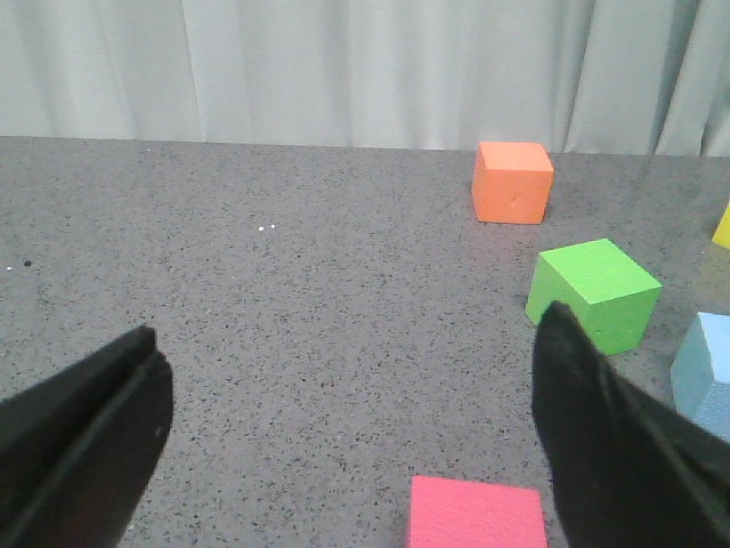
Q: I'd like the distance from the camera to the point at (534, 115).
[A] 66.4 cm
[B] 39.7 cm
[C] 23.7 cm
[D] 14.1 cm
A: A
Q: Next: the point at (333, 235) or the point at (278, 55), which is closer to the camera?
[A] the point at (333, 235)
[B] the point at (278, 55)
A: A
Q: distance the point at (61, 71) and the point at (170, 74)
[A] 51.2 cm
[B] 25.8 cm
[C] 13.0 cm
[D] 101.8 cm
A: C
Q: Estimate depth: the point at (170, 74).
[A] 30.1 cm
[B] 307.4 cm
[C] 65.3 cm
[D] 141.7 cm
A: C
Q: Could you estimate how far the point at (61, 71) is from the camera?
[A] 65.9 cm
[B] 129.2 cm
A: A
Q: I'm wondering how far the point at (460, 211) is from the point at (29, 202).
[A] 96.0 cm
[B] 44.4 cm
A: B
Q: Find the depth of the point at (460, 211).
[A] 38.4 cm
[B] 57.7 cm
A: B
